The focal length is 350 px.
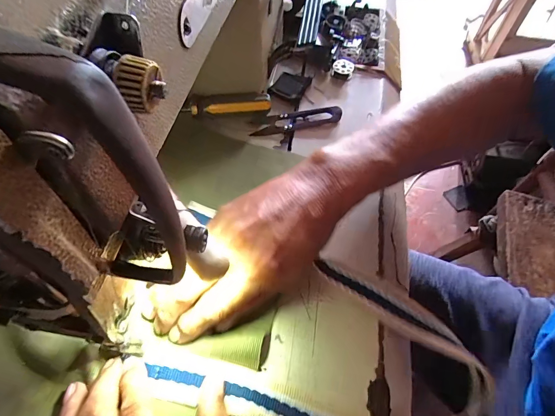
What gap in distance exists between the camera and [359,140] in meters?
0.279

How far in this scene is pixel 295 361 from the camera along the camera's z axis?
0.835 feet

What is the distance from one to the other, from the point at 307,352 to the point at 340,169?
0.136m

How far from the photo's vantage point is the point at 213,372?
9.54 inches

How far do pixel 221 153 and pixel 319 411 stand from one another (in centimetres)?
24.5

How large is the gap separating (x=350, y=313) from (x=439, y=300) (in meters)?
0.223

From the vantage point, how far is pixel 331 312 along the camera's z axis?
10.84 inches

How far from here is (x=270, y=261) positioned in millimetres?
224

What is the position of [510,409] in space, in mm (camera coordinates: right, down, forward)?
(243, 209, 370)

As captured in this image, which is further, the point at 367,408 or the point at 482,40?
the point at 482,40

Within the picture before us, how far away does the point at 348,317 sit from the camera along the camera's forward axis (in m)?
0.274

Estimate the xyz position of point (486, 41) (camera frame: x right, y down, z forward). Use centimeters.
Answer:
(102.8, -81.9, 174.4)

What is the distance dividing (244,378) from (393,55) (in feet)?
1.416

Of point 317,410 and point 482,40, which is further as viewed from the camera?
point 482,40

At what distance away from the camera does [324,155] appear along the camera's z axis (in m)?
0.267

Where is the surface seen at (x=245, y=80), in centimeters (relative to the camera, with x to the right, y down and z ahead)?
(-3.6, -14.2, 39.2)

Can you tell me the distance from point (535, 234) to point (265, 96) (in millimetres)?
608

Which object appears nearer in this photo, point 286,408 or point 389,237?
point 286,408

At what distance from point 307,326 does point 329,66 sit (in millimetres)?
318

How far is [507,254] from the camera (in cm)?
64.8

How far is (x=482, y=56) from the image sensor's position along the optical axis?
1.729m

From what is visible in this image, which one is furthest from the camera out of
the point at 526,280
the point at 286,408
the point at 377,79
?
the point at 526,280

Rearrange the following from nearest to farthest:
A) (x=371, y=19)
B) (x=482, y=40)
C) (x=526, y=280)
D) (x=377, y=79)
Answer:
(x=377, y=79) → (x=371, y=19) → (x=526, y=280) → (x=482, y=40)
